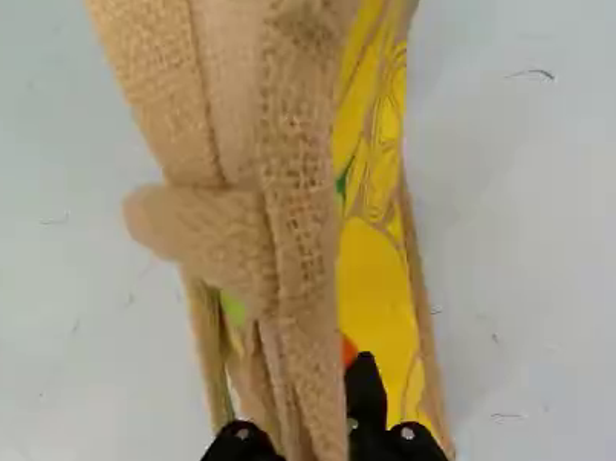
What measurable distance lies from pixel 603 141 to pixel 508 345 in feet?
0.748

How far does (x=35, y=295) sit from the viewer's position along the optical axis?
0.407 metres

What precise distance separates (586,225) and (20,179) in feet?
1.925

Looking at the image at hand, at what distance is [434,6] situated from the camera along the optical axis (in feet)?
1.184

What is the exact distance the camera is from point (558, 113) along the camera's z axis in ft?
1.187

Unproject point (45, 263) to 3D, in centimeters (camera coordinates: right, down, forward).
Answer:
(-28.4, 3.7, 40.3)

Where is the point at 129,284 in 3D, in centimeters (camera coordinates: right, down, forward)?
(-19.4, 6.1, 39.9)

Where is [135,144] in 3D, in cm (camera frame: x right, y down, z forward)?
(-17.1, -8.3, 38.4)

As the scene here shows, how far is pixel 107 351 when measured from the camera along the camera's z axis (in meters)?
0.408

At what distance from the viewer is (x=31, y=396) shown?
42.1 cm

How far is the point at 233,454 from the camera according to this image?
109 mm

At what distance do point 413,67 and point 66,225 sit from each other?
385 millimetres

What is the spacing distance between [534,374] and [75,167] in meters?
0.541

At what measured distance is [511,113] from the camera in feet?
1.197

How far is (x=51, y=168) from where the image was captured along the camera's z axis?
39.2cm

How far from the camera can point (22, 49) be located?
1.257 feet

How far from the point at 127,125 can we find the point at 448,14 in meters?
0.324

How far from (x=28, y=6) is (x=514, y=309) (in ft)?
1.873
